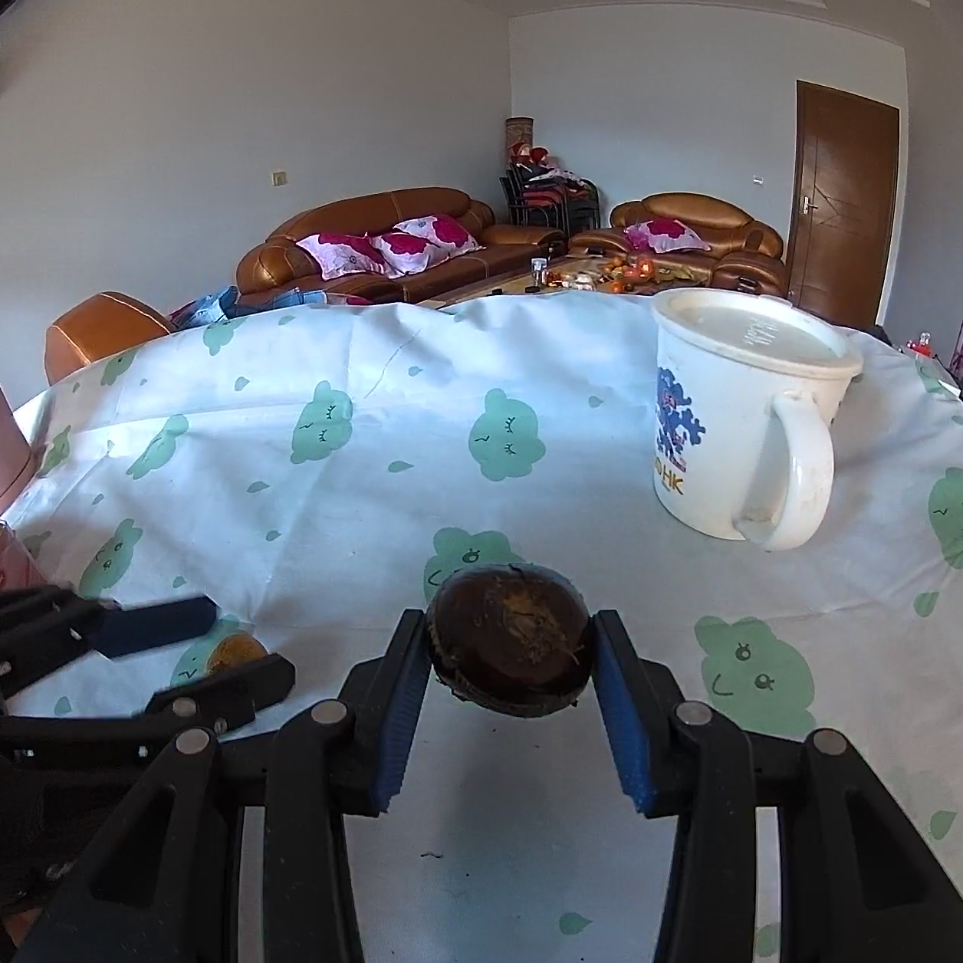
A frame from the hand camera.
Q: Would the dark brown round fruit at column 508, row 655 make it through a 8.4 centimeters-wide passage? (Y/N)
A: Y
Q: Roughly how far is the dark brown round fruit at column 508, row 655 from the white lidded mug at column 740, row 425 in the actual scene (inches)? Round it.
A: Best guess: 5 inches.
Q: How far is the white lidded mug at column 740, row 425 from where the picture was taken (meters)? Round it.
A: 0.16 meters from the camera.
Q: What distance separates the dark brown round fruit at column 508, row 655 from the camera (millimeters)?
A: About 101 millimeters from the camera.
